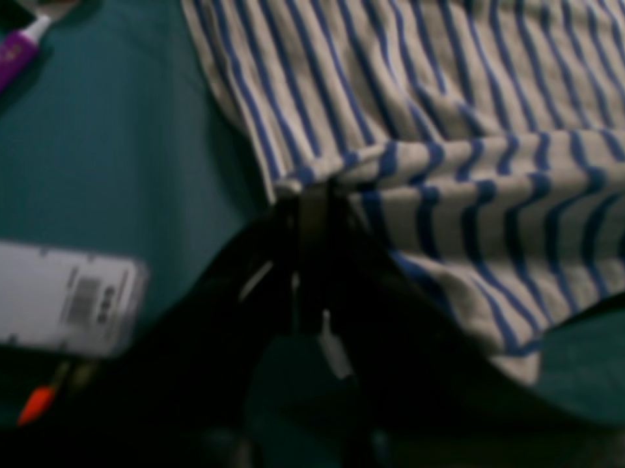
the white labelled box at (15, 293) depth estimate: 17 cm.
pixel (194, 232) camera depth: 20 cm.
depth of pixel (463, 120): 22 cm.
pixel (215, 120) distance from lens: 22 cm.
